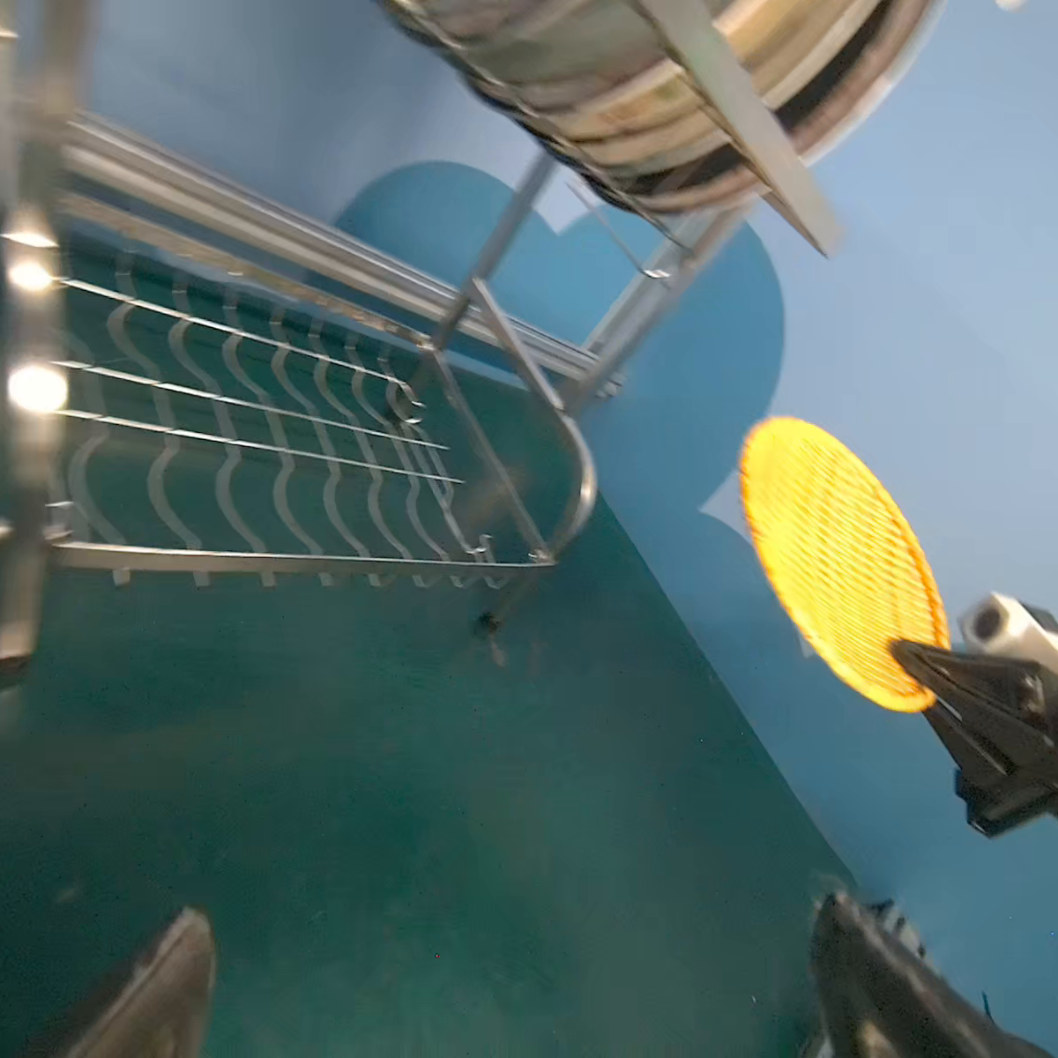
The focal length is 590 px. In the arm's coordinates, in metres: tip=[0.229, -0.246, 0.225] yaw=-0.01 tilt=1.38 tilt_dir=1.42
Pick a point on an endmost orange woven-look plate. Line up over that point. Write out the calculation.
Endmost orange woven-look plate: pixel (838, 548)
Going straight down, the gripper lands: below the image
Error right in the image ≈ 0.224 m
Error up in the image ≈ 0.234 m
Image right, in the arm's axes = (cos(yaw), sin(yaw)) = (cos(-0.01), sin(-0.01)) = (1.000, -0.010)
Image up, in the arm's axes = (-sin(yaw), cos(yaw)) = (0.010, 1.000)
Move = error right × image right + error up × image up = 0.224 × (1.000, -0.010) + 0.234 × (0.010, 1.000) = (0.226, 0.232) m
Target = tip + move = (0.229, -0.246) + (0.226, 0.232) = (0.455, -0.014) m
Distance to move = √(0.226² + 0.232²) = 0.324 m
Lined up to begin with (within 0.02 m)? 0.324 ≥ 0.02, so no
